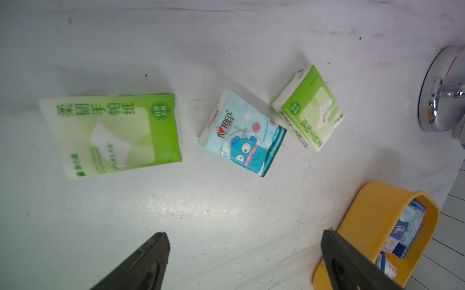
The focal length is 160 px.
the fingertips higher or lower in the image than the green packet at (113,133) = lower
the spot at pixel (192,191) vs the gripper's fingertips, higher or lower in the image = higher
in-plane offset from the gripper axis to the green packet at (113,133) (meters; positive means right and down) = -0.083, -0.045
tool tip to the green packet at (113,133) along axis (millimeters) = 38
